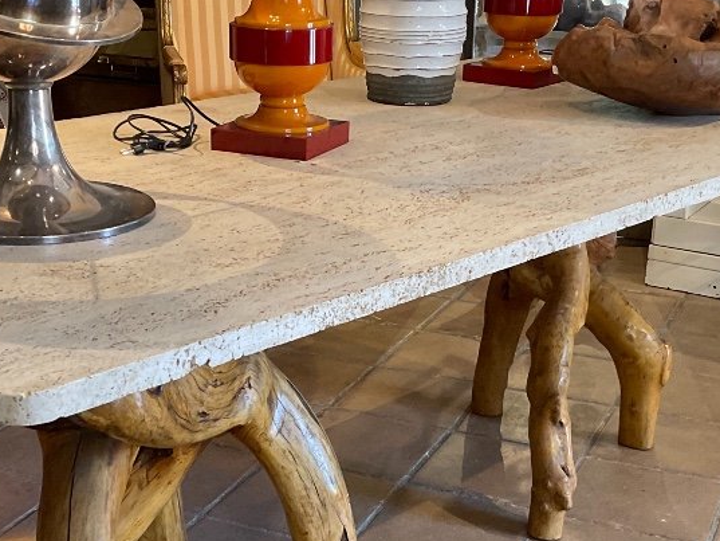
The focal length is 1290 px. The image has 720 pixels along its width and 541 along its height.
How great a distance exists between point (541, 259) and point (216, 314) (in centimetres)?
124

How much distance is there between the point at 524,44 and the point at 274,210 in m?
1.15

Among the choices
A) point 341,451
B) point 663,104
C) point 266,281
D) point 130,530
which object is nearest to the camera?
point 266,281

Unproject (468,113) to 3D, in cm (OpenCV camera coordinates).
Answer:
(19, -28, 230)

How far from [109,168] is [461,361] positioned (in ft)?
5.07

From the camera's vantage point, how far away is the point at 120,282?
1.35 metres

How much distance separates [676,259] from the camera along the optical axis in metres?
3.82

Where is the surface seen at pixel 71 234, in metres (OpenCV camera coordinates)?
(-0.34, -0.04, 1.50)

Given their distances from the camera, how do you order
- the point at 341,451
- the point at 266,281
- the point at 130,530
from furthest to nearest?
the point at 341,451, the point at 130,530, the point at 266,281

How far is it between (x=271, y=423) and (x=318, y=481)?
0.44 feet

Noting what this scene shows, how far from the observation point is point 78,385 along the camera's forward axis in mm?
1088

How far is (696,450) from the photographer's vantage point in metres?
2.75

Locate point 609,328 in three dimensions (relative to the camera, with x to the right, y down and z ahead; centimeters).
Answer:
(51, 12, 264)

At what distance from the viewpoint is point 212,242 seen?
151 centimetres

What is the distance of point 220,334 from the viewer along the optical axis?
1.21 m

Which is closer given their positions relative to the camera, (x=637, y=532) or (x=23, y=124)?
(x=23, y=124)

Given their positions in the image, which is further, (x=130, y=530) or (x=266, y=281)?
(x=130, y=530)

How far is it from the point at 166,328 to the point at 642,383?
1.69 metres

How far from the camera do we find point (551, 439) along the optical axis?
232cm

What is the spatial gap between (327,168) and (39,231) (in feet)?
1.68

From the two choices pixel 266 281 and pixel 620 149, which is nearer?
pixel 266 281

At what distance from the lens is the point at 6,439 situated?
2.73m

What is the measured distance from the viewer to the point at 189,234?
5.05 feet
